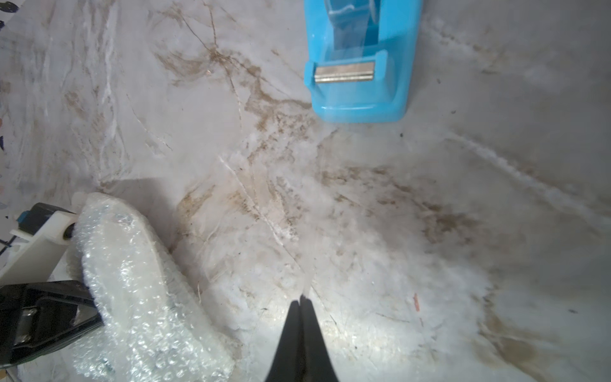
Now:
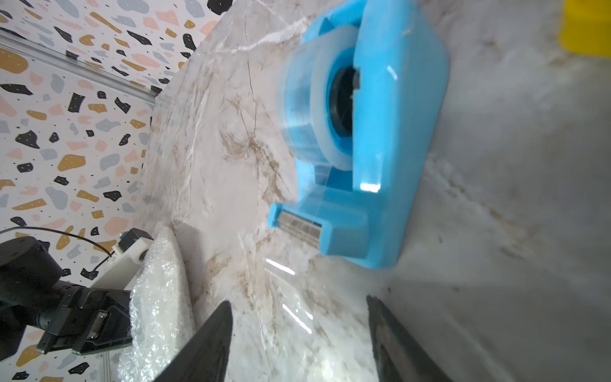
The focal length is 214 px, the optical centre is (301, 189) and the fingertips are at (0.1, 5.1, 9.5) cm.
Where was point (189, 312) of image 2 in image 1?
[171, 259]
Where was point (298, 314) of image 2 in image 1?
[314, 196]
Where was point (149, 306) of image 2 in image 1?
[113, 271]
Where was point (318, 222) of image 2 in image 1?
[366, 59]
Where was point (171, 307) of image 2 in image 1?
[148, 258]
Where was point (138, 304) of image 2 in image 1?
[98, 270]
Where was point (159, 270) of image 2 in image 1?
[113, 229]
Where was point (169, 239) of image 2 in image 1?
[111, 197]
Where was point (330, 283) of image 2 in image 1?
[344, 155]
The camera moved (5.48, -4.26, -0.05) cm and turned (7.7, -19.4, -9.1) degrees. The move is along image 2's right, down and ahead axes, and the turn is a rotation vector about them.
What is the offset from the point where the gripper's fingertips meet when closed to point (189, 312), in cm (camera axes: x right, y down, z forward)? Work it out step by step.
In image 1: (171, 259)
Lens distortion: small
Without the rotation = (171, 259) rotated by (-7.7, 19.4, 9.1) degrees = (242, 266)
Parallax in x = 242 - 189 = 53 px
Pixels from centre = 242 - 301 = -59 px
Depth = (focal length * move right - pixels from centre * move ahead) / parallax = (214 * 5.48 - (-59) * (-0.05)) / 53 = (1172.72 - 2.95) / 53 = 1169.77 / 53 = 22.1 cm
Right of the camera: about -11.5 cm
Down from the camera: about 11.9 cm
From the fingertips = (right, down, depth) - fingertips = (-11.5, 11.9, 22.1) - (0.1, 5.1, 9.5) = (-11.6, 6.8, 12.6) cm
Would the fingertips close on that exact spot? no
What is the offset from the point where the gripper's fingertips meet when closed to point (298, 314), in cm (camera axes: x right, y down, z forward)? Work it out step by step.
In image 1: (314, 196)
Lens distortion: small
Without the rotation = (314, 196) rotated by (-7.7, 19.4, 9.1) degrees = (388, 235)
Parallax in x = 388 - 298 = 90 px
Pixels from centre = 388 - 301 = 87 px
Depth = (focal length * move right - pixels from centre * move ahead) / parallax = (214 * 5.48 - 87 * (-0.05)) / 90 = (1172.72 - (-4.35)) / 90 = 1177.07 / 90 = 13.1 cm
Right of the camera: about -0.2 cm
Down from the camera: about 7.1 cm
From the fingertips = (right, down, depth) - fingertips = (-0.2, 7.1, 13.1) - (0.1, 5.1, 9.5) = (-0.3, 2.0, 3.6) cm
Would the fingertips close on that exact spot? no
